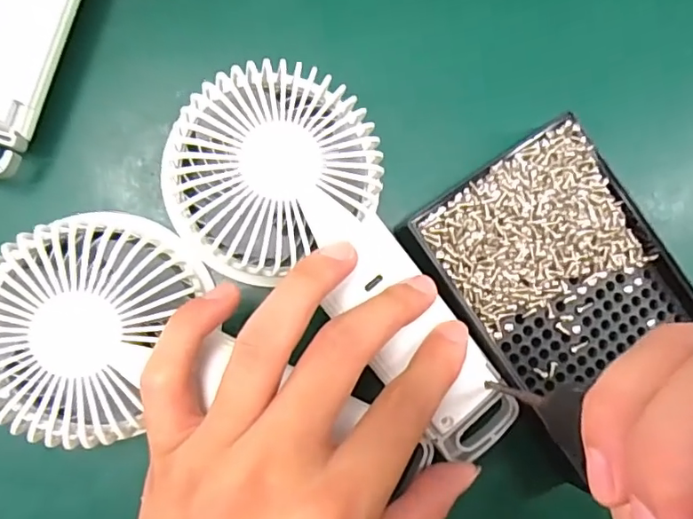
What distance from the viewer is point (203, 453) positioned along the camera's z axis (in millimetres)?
167

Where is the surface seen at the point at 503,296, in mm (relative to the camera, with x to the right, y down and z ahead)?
(66, 16, 226)

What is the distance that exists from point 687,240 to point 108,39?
281 millimetres

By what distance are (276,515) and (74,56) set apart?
0.196 meters

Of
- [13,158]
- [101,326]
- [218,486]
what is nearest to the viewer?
[218,486]

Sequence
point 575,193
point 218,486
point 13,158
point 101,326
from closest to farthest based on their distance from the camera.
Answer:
1. point 218,486
2. point 101,326
3. point 13,158
4. point 575,193

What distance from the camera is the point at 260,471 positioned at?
0.155m

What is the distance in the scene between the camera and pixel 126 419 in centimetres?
18.6

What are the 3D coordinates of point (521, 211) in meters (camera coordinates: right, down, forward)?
(0.073, -0.020, 0.224)

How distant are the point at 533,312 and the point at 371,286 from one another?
75 millimetres

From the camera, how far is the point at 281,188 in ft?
0.636

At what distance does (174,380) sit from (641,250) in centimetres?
20.1

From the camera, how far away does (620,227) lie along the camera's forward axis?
0.235 metres

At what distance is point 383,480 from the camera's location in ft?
0.524

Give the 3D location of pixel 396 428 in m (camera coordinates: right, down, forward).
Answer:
(0.016, 0.053, 0.168)

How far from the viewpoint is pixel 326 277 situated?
0.596 ft

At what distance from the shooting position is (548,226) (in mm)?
227

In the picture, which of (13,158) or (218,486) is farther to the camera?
(13,158)

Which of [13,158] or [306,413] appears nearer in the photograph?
[306,413]

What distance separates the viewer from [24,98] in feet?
0.669

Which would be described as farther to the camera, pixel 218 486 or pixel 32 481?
pixel 32 481

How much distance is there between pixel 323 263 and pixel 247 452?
0.211 ft

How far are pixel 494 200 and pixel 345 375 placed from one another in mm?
103
